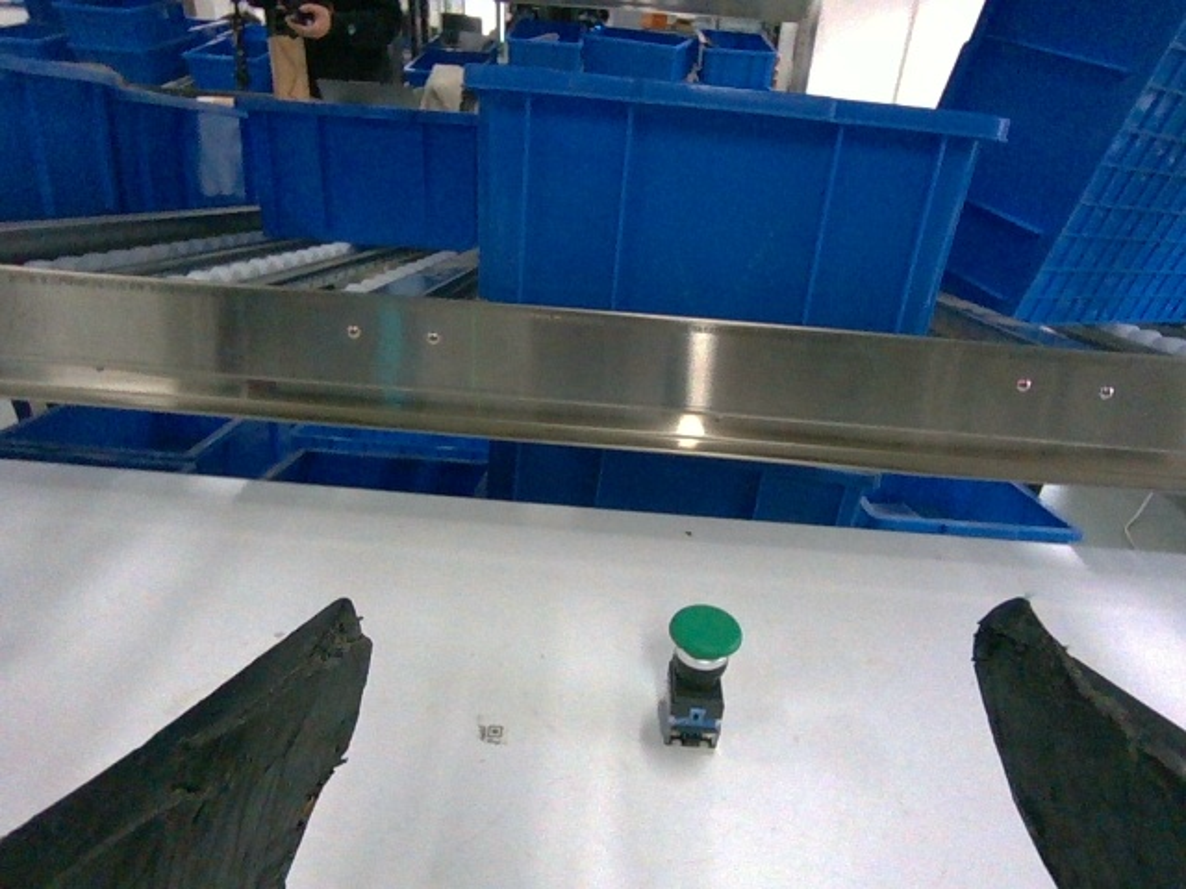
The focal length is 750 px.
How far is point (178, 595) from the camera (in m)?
0.495
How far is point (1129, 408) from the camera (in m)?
0.522
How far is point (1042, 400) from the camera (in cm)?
51.6
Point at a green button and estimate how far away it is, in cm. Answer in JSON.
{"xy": [706, 630], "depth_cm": 39.0}
